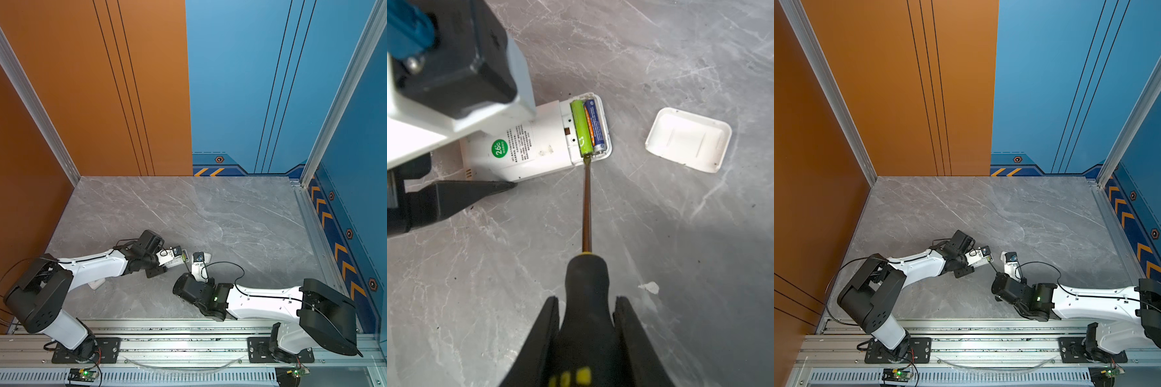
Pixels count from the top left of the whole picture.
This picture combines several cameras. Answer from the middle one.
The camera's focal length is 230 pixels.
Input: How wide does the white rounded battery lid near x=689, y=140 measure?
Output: 3.8 cm
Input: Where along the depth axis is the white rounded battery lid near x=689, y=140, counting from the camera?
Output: 17.6 cm
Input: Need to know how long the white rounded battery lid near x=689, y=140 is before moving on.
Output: 5.7 cm
